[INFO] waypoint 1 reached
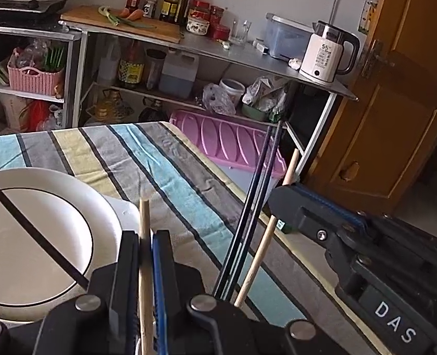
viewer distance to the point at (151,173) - 0.45 m
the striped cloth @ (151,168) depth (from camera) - 0.46 m
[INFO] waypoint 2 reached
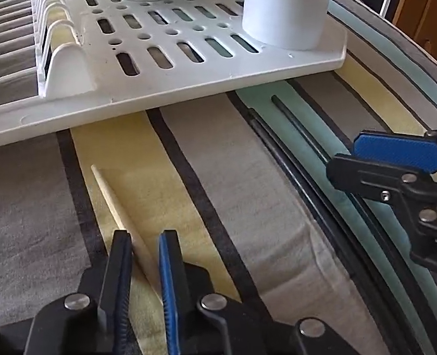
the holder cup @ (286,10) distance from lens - 0.21 m
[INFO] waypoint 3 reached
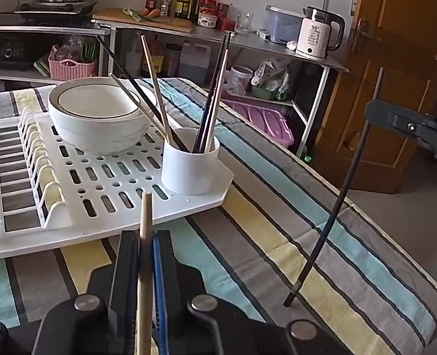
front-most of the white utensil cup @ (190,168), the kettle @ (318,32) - the white utensil cup
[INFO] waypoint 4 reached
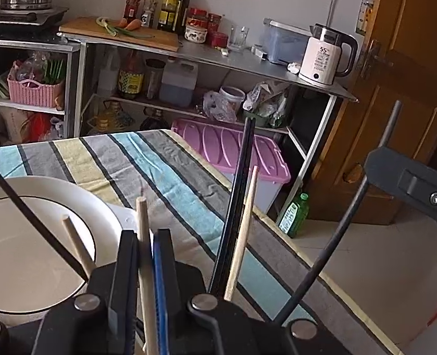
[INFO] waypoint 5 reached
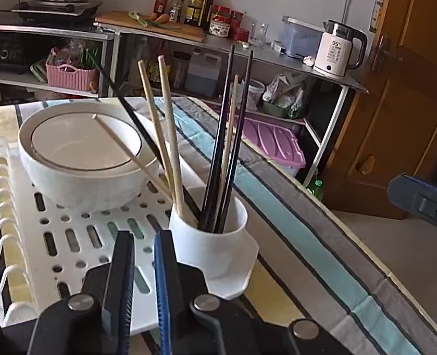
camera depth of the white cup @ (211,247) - 0.27 m
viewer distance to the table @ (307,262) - 0.37 m
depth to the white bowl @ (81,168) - 0.27 m
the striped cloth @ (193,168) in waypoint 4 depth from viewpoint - 0.51 m
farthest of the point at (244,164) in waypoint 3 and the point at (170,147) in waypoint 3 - the point at (244,164) in waypoint 3
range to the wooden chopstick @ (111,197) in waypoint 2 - 0.14 m
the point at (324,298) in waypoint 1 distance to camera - 0.37 m
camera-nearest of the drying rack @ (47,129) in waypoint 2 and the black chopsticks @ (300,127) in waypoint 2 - the drying rack
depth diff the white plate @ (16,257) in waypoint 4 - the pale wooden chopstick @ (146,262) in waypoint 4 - 0.10 m
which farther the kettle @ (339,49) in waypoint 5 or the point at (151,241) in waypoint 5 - the kettle @ (339,49) in waypoint 5
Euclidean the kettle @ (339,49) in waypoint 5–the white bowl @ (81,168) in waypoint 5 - 1.27 m
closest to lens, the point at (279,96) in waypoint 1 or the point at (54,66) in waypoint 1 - the point at (54,66) in waypoint 1
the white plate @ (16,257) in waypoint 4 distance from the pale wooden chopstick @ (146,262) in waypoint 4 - 0.16 m
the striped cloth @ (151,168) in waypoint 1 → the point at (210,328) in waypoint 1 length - 0.40 m
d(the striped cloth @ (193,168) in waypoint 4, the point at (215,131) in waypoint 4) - 1.06 m
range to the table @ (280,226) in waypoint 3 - 0.42 m
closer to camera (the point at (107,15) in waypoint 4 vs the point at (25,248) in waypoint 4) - the point at (25,248) in waypoint 4
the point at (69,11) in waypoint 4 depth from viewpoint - 1.28 m
